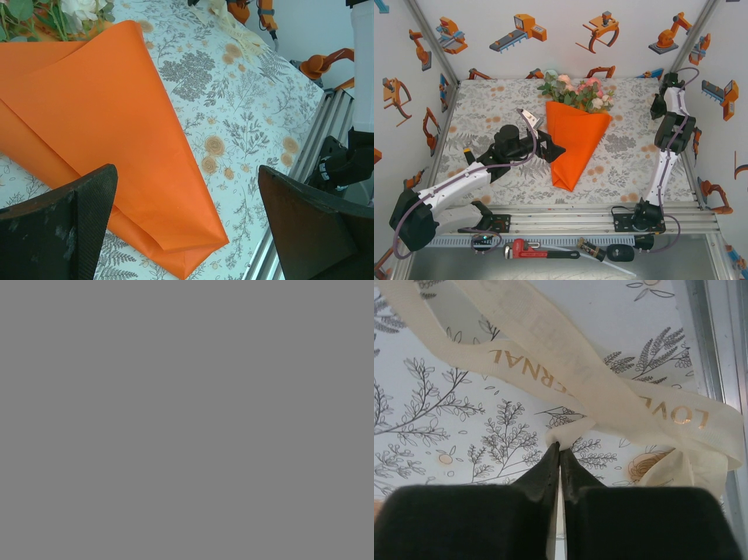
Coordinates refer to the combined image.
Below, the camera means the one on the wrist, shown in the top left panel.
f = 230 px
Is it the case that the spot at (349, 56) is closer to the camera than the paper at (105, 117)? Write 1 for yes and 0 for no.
0

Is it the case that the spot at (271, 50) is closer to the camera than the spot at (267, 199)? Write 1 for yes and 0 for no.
0

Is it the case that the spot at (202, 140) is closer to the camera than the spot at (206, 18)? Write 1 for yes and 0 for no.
1

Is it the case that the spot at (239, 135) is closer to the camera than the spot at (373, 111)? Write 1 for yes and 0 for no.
0

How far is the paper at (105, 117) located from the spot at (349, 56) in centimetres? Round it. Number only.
63

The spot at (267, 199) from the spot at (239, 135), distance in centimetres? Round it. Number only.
33

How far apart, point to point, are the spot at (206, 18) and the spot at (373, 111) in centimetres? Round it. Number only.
43

